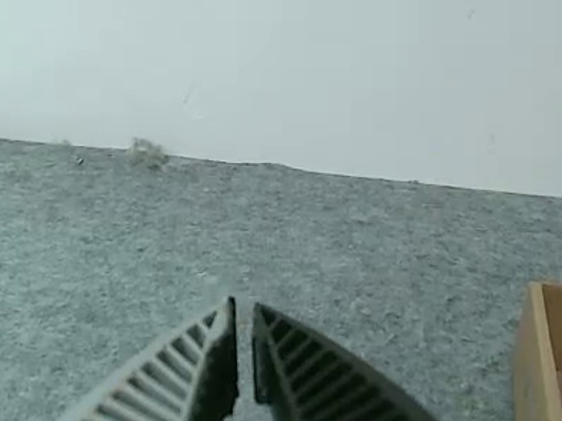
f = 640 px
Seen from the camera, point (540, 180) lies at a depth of 472mm.
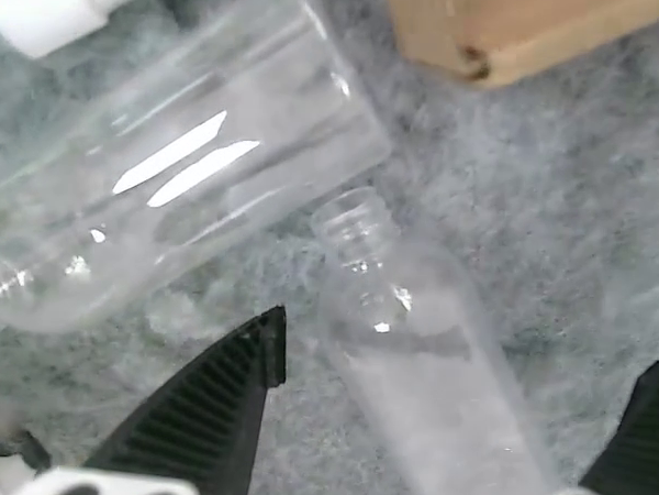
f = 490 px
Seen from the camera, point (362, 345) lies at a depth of 164mm.
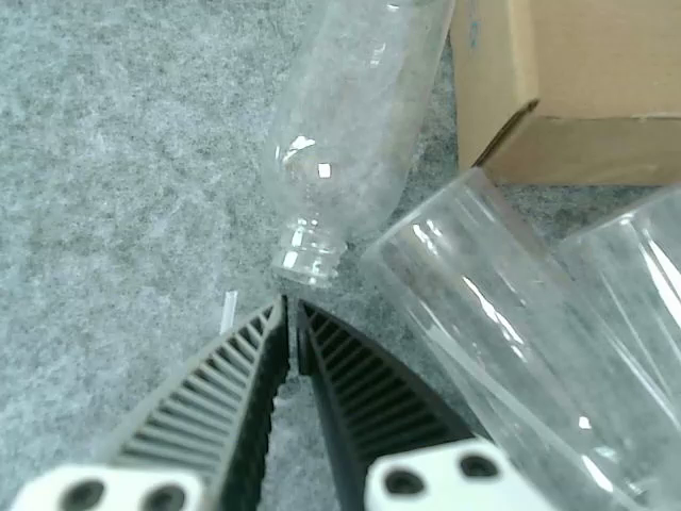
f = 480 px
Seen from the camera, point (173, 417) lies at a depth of 92mm.
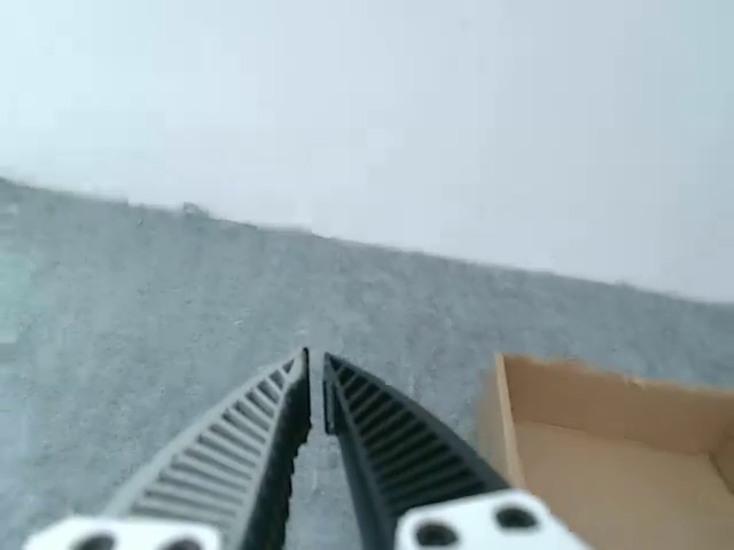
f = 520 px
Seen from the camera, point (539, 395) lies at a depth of 312mm.
